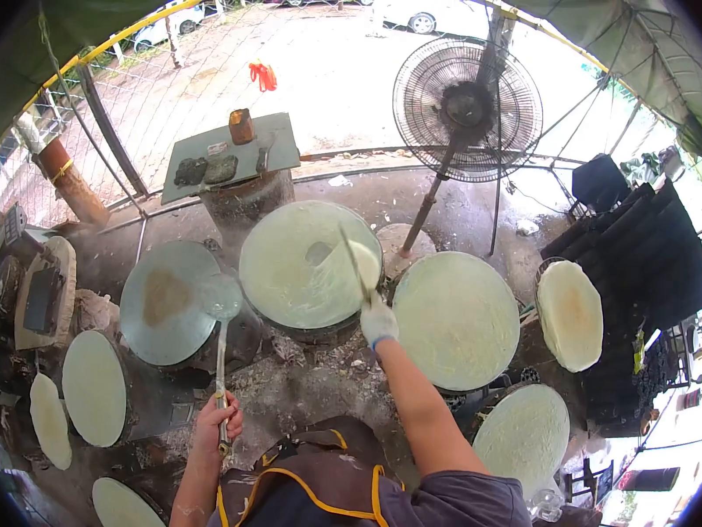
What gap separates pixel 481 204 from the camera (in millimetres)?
1992

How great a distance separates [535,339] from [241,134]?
4.202 feet

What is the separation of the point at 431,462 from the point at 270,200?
86.4 cm

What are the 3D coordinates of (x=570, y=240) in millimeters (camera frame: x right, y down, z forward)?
(1488, -164, 1373)

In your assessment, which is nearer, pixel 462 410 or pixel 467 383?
pixel 467 383

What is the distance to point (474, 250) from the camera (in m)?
1.786

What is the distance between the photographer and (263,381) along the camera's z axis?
1298mm

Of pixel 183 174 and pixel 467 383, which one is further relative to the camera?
pixel 183 174

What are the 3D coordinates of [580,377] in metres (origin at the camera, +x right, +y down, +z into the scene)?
(1.588, 0.781, 1.220)

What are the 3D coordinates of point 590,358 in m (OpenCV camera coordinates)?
(0.847, 0.329, 0.618)

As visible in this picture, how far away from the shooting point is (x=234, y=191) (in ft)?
2.516

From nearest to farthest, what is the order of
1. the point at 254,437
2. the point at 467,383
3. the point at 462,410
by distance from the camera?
1. the point at 467,383
2. the point at 462,410
3. the point at 254,437

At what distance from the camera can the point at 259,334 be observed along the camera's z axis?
3.562 ft

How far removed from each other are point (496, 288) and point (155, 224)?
7.096ft

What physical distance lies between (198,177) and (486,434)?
1135 millimetres

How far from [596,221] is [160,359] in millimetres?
2372

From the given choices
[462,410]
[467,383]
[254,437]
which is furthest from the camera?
[254,437]

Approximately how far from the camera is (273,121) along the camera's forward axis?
0.876 meters

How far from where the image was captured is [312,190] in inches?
72.45

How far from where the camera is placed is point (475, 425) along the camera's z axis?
1.883 ft

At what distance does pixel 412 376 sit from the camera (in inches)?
17.29

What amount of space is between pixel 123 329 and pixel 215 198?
0.521 metres
